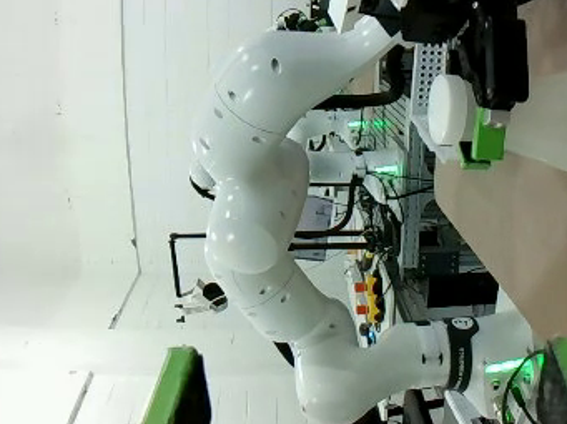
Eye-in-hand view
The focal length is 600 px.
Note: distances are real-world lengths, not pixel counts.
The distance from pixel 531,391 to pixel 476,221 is 32 cm.
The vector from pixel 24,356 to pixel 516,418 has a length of 373 cm.
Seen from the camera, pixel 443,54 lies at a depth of 84 cm.
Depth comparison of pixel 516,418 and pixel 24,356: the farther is pixel 24,356.
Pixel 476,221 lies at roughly 84 cm from the camera.
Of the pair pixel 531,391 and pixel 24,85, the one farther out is pixel 24,85.
